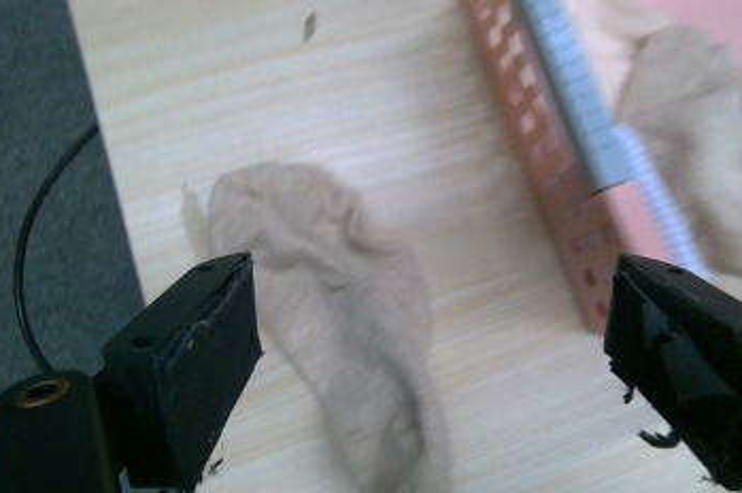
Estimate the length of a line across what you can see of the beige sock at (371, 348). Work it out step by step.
Real size ≈ 17.0 cm
Endpoints: (261, 166), (450, 479)
Apparent size = √((450 - 261)² + (479 - 166)²) = 366 px
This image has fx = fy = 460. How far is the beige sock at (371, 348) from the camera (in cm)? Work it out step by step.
Distance from the camera = focal length × real size / apparent size = 460 × 17.0 / 366 = 21.4 cm
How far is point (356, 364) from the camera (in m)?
0.212
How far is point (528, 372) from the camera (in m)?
0.217
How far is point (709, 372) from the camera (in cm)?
6.9
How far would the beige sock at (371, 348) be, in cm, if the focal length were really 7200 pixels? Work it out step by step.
Distance from the camera = focal length × real size / apparent size = 7200 × 17.0 / 366 = 334.4 cm
